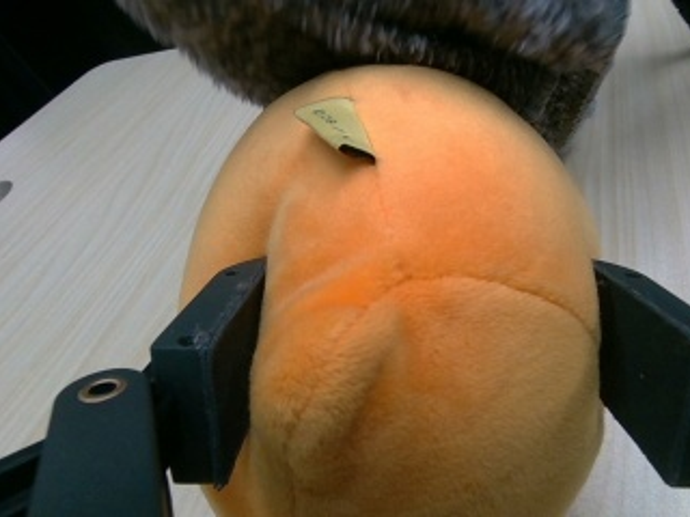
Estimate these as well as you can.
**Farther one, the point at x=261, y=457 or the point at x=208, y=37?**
The point at x=208, y=37.

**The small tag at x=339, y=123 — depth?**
~8.0 centimeters.

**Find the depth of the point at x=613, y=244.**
~18.0 centimeters.

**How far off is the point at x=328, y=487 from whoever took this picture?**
~6.6 centimeters.

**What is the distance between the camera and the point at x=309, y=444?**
~6.3 centimeters.

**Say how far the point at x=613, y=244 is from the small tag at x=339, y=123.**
~14.9 centimeters.

